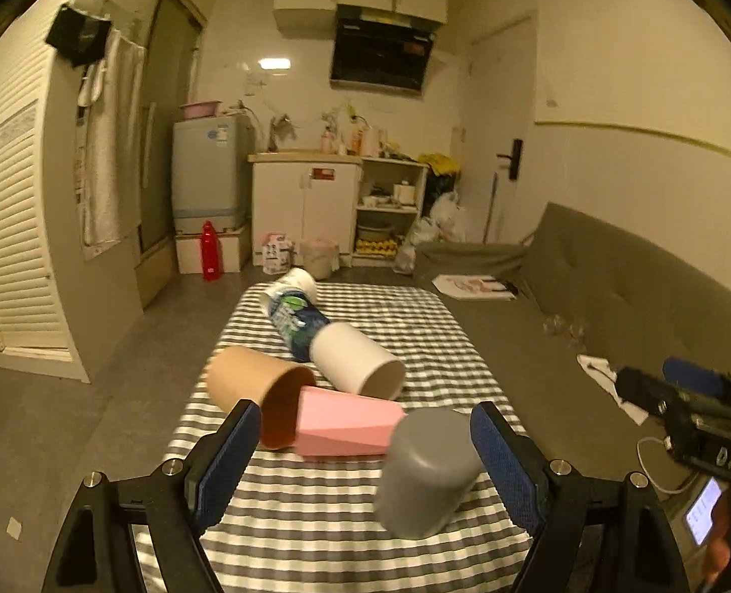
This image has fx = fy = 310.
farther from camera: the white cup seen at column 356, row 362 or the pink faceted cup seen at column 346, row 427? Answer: white cup
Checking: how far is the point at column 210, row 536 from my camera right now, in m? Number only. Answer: 0.167
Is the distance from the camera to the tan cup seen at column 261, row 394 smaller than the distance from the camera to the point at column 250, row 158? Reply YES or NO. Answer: YES
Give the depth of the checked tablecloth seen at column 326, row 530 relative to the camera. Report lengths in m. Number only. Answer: 0.194
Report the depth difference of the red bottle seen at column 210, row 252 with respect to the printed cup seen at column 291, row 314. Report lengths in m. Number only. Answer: 1.427
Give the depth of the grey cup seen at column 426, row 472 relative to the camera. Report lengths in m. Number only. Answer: 0.160
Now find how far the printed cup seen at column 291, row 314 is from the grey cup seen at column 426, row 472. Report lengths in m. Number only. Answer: 0.282
